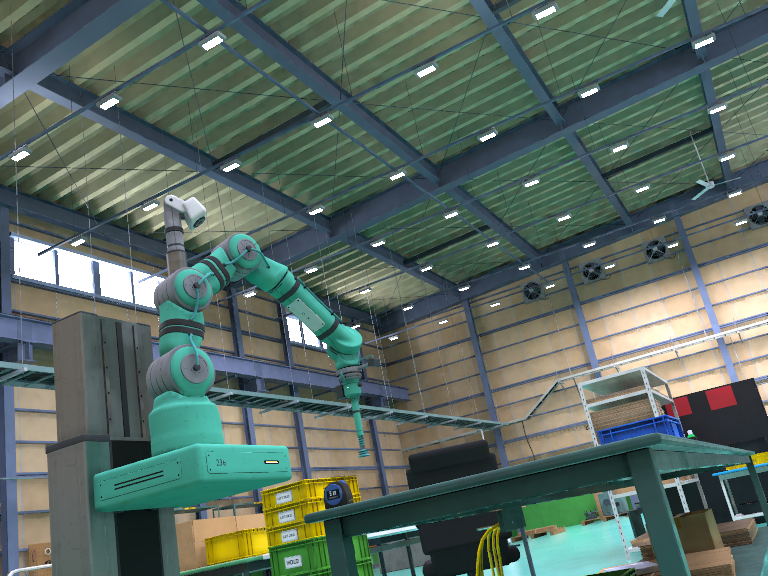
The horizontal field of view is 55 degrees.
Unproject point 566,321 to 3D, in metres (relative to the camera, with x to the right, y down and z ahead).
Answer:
(5.867, 1.077, 23.582)

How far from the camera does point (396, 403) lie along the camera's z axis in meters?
25.88

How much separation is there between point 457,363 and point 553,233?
551.7 cm

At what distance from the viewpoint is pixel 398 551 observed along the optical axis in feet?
52.15

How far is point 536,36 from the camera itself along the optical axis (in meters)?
13.50

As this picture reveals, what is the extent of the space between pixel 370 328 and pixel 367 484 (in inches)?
232.46

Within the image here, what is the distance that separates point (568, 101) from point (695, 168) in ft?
23.59

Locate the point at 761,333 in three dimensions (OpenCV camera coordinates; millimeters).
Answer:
(10728, 1293, 20845)

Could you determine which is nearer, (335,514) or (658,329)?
(335,514)

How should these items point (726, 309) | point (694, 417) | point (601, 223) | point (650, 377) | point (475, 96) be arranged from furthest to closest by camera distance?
1. point (601, 223)
2. point (726, 309)
3. point (475, 96)
4. point (694, 417)
5. point (650, 377)

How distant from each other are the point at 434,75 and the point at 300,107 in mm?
2600

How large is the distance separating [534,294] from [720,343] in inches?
226.43

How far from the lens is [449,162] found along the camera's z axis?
1698.9 centimetres

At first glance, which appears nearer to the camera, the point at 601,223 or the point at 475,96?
the point at 475,96

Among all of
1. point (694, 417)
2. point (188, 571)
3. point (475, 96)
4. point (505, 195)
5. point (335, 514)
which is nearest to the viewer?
point (335, 514)

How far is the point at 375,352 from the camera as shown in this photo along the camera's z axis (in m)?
26.08

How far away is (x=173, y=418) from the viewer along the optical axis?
1.52 metres

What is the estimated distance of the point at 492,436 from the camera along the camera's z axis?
2398.5 centimetres

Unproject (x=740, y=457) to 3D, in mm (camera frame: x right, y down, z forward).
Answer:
(2233, 1062, 4594)

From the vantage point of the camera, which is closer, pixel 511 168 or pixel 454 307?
pixel 511 168

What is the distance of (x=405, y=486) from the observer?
975.13 inches

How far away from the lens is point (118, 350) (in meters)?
1.73

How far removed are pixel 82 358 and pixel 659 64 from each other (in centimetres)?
1561.9
